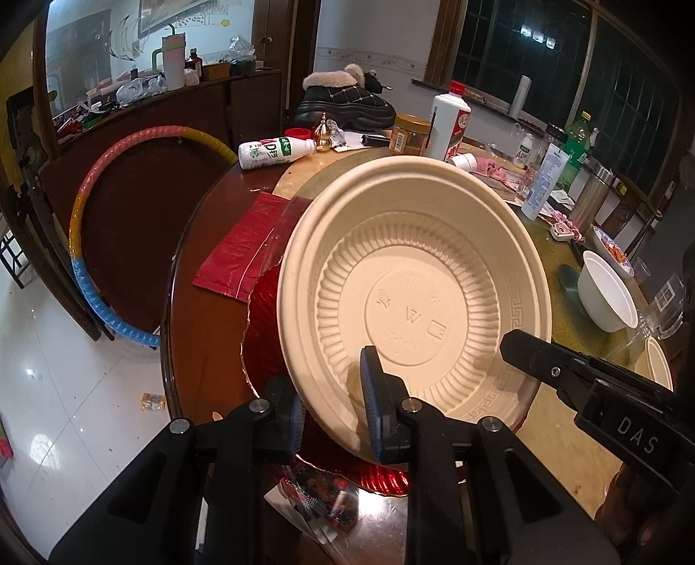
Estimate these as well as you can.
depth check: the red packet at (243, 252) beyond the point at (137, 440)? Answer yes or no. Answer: no
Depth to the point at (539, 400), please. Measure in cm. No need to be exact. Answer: about 21 centimeters
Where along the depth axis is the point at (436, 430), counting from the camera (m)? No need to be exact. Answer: about 0.07 meters
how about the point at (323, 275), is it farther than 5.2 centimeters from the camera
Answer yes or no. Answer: yes
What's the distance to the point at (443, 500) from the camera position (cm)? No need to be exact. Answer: about 4 centimeters
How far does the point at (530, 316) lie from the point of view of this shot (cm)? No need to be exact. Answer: about 12 centimeters
